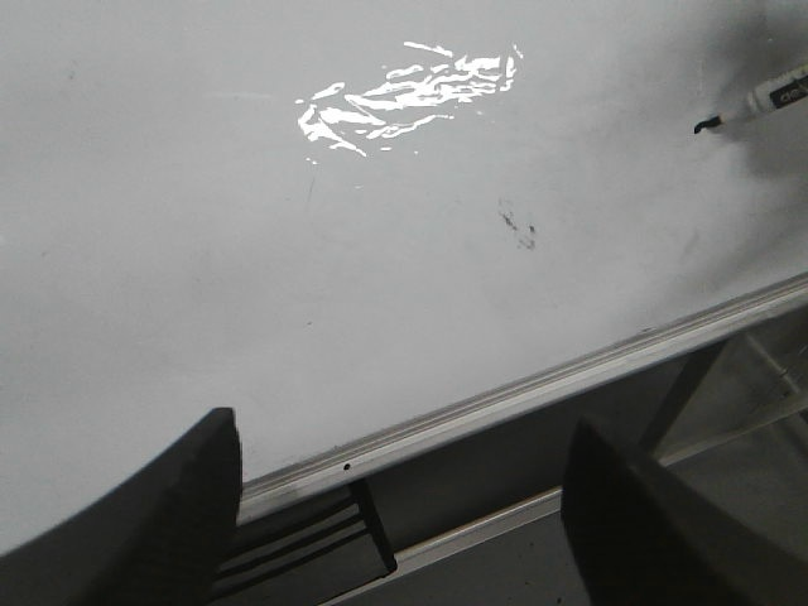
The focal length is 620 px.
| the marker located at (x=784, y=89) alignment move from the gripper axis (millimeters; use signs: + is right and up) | (+191, +50) |
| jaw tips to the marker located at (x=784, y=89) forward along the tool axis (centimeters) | 22 |
